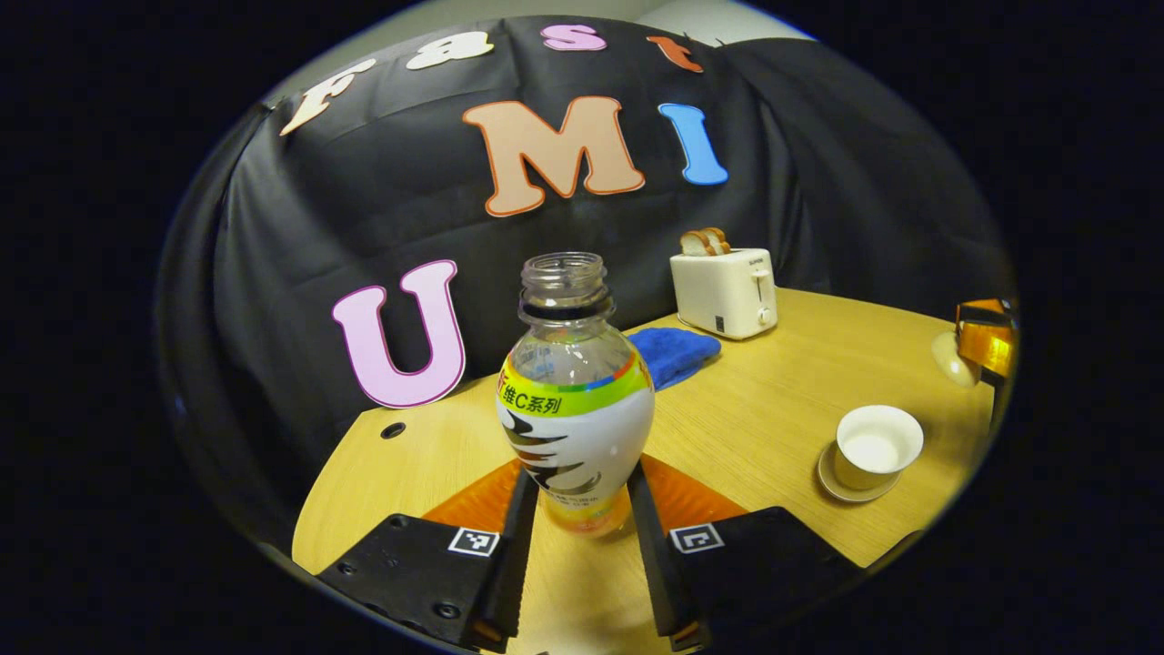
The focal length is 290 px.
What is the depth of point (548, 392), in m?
0.077
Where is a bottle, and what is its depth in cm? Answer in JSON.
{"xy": [576, 387], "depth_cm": 7.6}
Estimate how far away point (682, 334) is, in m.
0.418
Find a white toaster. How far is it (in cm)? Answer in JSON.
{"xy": [725, 287], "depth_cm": 41.2}
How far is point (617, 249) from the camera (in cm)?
57.9
